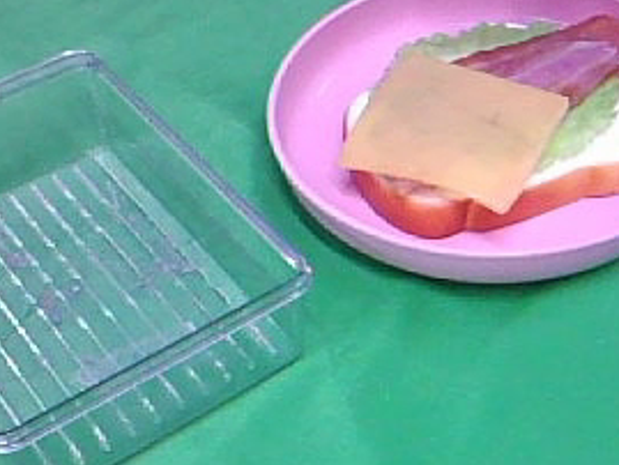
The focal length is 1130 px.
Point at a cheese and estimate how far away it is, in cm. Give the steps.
Location: (447, 125)
Opposite edges: (368, 106), (539, 157)
Apparent span = √((539 - 368)² + (157 - 106)²) = 178 px
True span ≈ 8.5 cm
Distance from the camera = focal length · true span / apparent span = 1130 · 8.5 / 178 = 54.0 cm
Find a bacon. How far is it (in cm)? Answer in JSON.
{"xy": [564, 61], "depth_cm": 54.5}
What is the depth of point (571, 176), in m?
0.51
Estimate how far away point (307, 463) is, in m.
0.43
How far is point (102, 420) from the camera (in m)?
0.42
